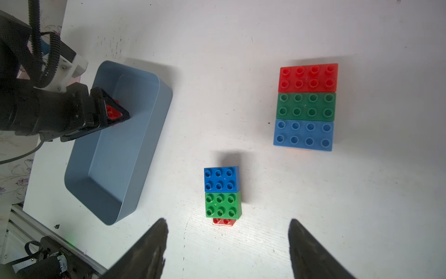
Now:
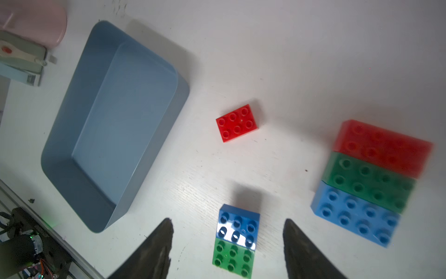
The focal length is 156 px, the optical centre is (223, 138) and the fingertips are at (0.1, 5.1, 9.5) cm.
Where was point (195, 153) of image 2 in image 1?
[183, 138]
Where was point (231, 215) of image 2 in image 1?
[213, 169]
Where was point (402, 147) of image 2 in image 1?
[317, 72]
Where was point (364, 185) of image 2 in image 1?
[300, 108]
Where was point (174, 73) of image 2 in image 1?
[158, 83]
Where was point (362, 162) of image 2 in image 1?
[294, 92]
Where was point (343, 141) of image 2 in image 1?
[279, 83]
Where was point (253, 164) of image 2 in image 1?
[228, 132]
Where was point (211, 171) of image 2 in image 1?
[198, 149]
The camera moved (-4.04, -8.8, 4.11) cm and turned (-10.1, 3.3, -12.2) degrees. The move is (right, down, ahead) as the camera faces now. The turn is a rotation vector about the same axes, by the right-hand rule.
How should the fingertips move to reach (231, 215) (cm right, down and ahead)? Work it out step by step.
Match in image 1: (213, 169)
Lens distortion: small
Without the rotation = (213, 169) rotated by (10.1, -3.3, 12.2) degrees = (201, 138)
Disparity in y = 138 - 215 = -77 px
Pixels from centre = 138 - 138 = 0 px
Depth = (focal length * move down - pixels from centre * move ahead) / disparity = (156 * (-8.8) - 0 * 4.11) / (-77) = (-1372.8 - 0) / (-77) = -1372.8 / (-77) = 17.8 cm
Right of the camera ~ 0.9 cm
Down from the camera ~ 8.2 cm
From the fingertips = (right, down, depth) - fingertips = (0.9, 8.2, 17.8) - (0.1, 5.1, 9.5) = (0.8, 3.1, 8.3) cm
Between the fingers? no
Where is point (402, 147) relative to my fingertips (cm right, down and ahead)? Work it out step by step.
Match in image 1: (317, 72)
Lens distortion: small, but non-square pixels can throw off triangulation
Depth ~ 13.8 cm
Right of the camera = (x - centre x) * depth / focal length = (402 - 223) * 13.8 / 156 = 15.8 cm
Down from the camera = (y - centre y) * depth / focal length = (147 - 138) * 13.8 / 156 = 0.8 cm
From the fingertips = (right, down, depth) - fingertips = (15.8, 0.8, 13.8) - (0.1, 5.1, 9.5) = (15.7, -4.3, 4.3) cm
Between the fingers? no
